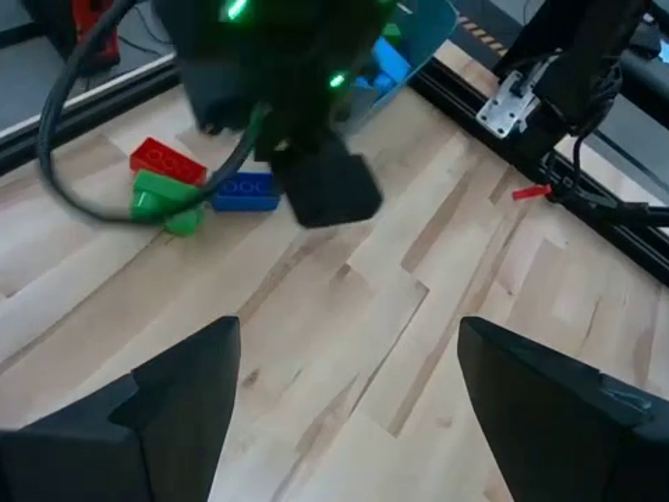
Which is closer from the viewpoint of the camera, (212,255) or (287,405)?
(287,405)

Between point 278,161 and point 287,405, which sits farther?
point 287,405

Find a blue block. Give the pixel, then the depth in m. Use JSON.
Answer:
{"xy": [244, 191], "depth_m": 0.436}

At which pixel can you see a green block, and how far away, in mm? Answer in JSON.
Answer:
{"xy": [159, 205], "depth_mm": 389}

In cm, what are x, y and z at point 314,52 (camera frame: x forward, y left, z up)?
(24.8, 1.1, 10.9)

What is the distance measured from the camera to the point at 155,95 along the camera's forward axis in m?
0.480

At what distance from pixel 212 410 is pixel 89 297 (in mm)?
319

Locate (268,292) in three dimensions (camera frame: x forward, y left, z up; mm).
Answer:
(415, 62, -38)

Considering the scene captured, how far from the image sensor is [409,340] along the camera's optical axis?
445 mm

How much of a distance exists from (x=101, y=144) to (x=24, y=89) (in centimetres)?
132.9

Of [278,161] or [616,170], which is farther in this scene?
[616,170]

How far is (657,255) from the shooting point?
2.130 ft

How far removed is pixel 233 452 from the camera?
0.335 m

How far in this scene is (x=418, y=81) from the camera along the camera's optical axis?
66.7 cm

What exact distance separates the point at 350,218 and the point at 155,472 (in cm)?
23.4

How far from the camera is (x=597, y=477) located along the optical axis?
0.064 metres

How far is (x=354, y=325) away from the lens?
1.414 ft

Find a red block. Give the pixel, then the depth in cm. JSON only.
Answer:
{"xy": [169, 159], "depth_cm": 41.9}

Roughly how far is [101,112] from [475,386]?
0.454 meters

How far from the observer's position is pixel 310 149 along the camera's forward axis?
0.287 m
